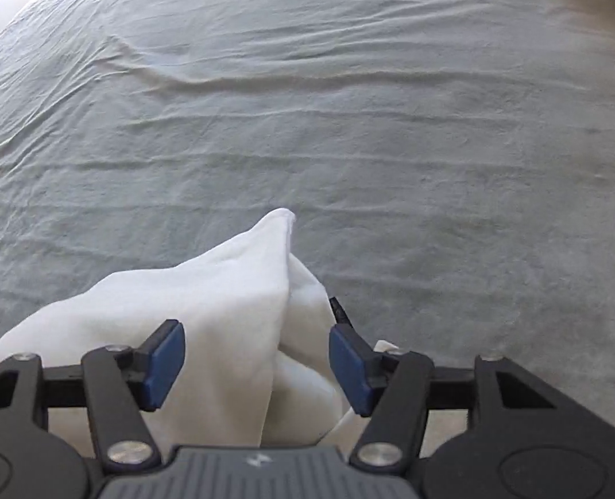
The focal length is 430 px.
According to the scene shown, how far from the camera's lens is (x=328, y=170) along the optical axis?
0.37 meters

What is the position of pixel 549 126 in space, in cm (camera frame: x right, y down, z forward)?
(23.2, -11.1, 34.4)

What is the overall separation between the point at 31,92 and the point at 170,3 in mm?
301

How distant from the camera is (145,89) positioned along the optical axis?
1.645 ft

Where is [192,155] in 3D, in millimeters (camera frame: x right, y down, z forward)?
(-116, -96, 415)

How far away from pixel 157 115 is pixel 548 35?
485 millimetres

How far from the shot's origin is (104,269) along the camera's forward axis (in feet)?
1.19

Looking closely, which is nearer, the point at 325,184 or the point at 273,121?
the point at 325,184

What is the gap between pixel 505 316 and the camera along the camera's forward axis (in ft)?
0.89

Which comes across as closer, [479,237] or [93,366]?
[93,366]

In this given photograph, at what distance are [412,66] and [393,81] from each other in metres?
0.03

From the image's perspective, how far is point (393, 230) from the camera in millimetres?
325

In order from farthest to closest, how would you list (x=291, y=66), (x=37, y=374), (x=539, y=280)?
(x=291, y=66)
(x=539, y=280)
(x=37, y=374)

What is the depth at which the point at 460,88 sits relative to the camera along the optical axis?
389 mm

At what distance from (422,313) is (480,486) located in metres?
0.24

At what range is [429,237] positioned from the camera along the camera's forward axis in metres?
0.32

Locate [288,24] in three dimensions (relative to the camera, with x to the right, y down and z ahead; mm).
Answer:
(-19, -298, 514)

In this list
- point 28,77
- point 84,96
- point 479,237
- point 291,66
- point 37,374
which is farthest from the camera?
point 28,77

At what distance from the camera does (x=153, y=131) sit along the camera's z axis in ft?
1.47

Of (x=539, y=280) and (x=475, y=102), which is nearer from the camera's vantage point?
(x=539, y=280)

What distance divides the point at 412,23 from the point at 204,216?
0.35 meters

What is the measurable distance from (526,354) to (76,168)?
1.629 ft

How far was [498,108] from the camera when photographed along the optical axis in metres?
0.37
